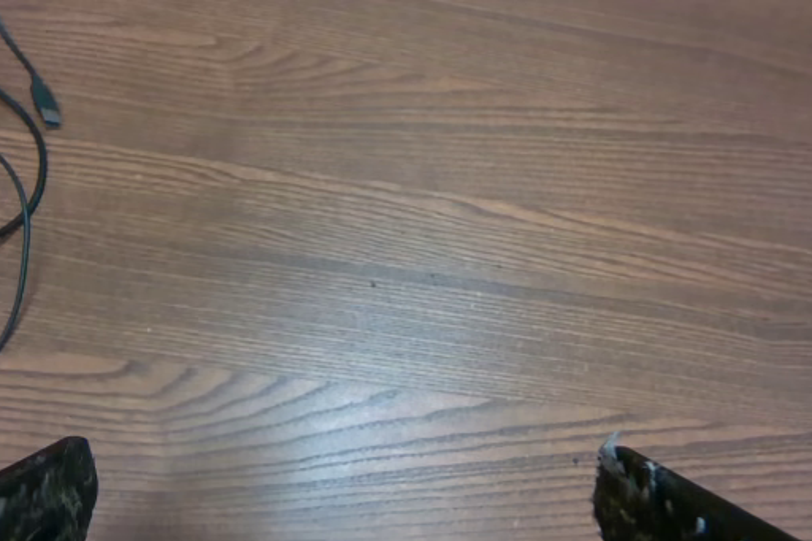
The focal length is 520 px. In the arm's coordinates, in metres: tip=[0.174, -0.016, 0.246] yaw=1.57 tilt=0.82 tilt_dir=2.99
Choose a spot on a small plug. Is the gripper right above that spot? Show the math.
Small plug: at (42, 94)
Where the gripper would land: (283, 474)
Gap right in the picture ≈ -0.199 m
Gap up in the picture ≈ 0.269 m
Picture right, in the arm's axes = (cos(yaw), sin(yaw)) = (cos(1.57), sin(1.57)) = (0.001, 1.000)
Picture up, in the arm's axes = (-sin(yaw), cos(yaw)) = (-1.000, 0.001)
Move = gap right × picture right + gap up × picture up = -0.199 × (0.001, 1.000) + 0.269 × (-1.000, 0.001) = (-0.269, -0.199) m
Target = tip + move = (0.174, -0.016) + (-0.269, -0.199) = (-0.095, -0.215) m
Distance to move = √((-0.269)² + (-0.199)²) = 0.335 m
Lined up (within 0.02 m)? 0.335 ≥ 0.02, so no
